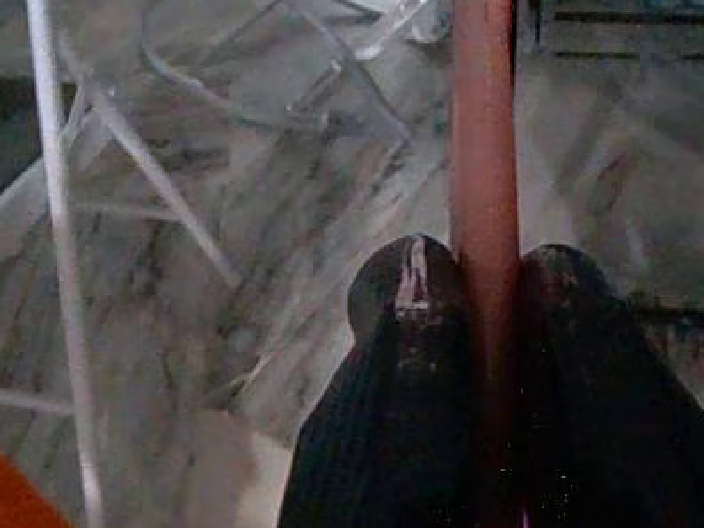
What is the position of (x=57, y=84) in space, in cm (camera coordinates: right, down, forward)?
(-25.9, -16.0, 66.8)

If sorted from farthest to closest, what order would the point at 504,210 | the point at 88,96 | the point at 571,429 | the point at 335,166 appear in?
the point at 335,166
the point at 88,96
the point at 504,210
the point at 571,429

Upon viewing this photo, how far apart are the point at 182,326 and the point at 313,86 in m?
0.550

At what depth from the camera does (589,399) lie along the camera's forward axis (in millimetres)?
64

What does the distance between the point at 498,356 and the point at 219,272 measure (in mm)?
1009

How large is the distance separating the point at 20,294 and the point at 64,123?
0.492 meters

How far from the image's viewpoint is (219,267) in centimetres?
100.1

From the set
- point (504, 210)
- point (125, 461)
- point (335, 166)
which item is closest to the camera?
point (504, 210)

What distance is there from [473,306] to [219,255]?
2.998 feet

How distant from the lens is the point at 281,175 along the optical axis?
1197mm

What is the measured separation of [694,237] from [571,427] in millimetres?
1026

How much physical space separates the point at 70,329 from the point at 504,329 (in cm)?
70.5

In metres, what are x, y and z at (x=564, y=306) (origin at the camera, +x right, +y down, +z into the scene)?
(0.023, 0.005, 0.076)

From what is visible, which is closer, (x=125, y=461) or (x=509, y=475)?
(x=509, y=475)

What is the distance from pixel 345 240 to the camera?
1078 mm

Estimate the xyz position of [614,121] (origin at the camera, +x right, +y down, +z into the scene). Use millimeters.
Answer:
(443, -240, 1167)

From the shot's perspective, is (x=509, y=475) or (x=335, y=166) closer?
(x=509, y=475)

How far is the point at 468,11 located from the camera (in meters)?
0.094

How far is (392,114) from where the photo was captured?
1.119 metres

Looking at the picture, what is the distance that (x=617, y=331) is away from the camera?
72mm

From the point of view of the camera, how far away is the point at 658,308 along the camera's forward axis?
89.3cm

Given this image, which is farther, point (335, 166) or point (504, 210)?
point (335, 166)

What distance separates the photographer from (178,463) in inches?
34.62
